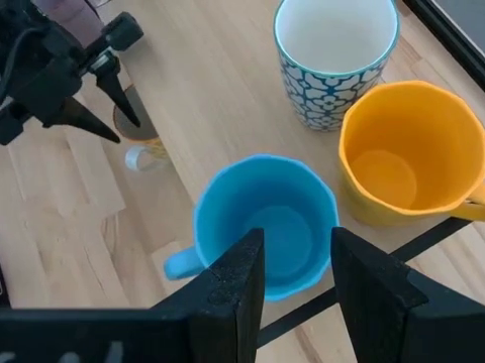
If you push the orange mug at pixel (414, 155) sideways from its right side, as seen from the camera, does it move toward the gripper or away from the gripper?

Toward the gripper

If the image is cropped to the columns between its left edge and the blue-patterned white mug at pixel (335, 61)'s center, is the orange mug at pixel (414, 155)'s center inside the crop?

No

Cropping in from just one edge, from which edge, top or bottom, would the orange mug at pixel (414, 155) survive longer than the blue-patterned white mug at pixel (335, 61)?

Top

